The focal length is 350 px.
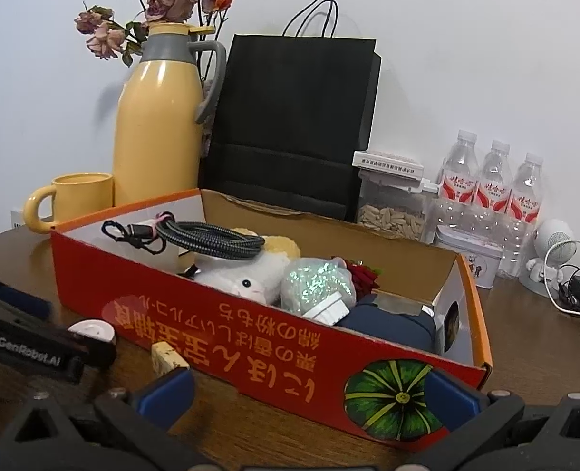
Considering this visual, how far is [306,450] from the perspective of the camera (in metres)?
0.17

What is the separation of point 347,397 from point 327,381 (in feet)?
0.05

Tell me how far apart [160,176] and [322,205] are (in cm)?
24.5

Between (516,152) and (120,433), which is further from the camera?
(516,152)

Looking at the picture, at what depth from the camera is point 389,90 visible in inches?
22.86

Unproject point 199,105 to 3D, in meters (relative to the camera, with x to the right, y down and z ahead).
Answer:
(-0.131, -0.192, 0.480)

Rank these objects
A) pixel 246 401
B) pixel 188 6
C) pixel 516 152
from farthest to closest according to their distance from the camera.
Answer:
pixel 516 152 > pixel 188 6 > pixel 246 401

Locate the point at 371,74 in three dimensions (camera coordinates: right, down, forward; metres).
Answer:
(0.118, -0.247, 0.487)

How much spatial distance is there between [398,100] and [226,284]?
1.606 ft

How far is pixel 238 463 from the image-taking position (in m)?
0.15

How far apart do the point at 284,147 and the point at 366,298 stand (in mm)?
343

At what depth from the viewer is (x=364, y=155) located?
0.47 m

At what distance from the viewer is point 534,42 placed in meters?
0.46

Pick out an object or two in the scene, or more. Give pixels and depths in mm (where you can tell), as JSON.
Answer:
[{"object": "dark navy case", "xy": [387, 324], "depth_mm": 237}, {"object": "coiled black braided cable", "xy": [209, 235]}, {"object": "glittery green pouch", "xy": [316, 283], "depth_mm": 262}, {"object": "white plush toy", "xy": [245, 277], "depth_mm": 261}, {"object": "black paper bag", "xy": [296, 123], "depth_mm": 539}, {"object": "tall yellow thermos jug", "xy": [156, 123], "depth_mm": 455}]

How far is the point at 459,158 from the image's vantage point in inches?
21.10

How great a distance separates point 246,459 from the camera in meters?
0.16

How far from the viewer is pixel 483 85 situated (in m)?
0.52
